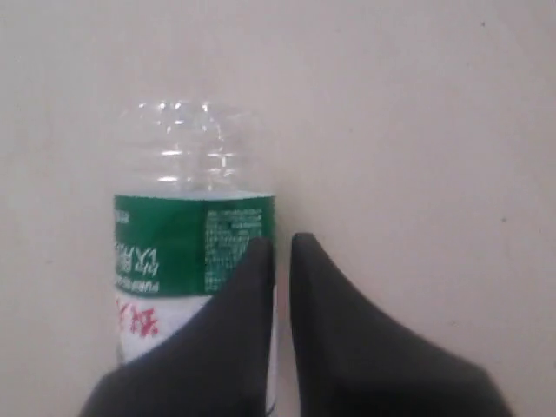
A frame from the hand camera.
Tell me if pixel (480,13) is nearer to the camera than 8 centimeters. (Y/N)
N.
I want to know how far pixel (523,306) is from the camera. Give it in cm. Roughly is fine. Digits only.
17
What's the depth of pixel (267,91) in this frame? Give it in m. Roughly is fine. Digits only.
0.20
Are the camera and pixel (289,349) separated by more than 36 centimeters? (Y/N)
N.
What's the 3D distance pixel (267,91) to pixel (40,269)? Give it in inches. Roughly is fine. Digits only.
6
